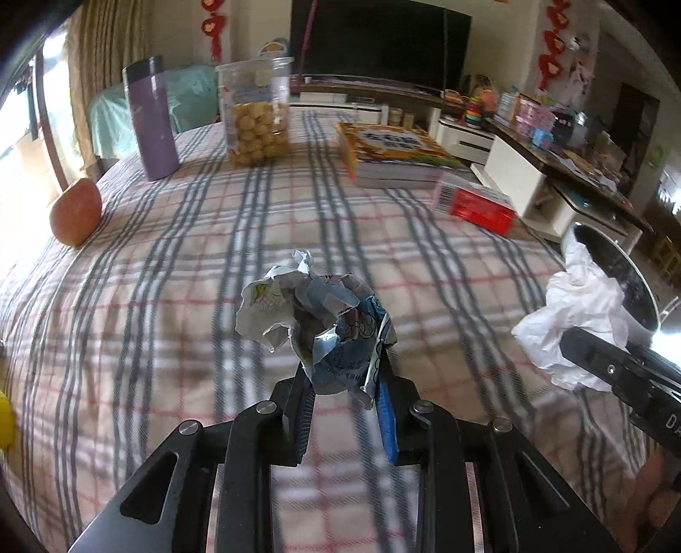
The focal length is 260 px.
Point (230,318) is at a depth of 14.7 cm.
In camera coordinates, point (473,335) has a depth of 14.9 cm.
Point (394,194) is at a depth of 24.9 cm.
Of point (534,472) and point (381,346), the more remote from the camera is point (381,346).
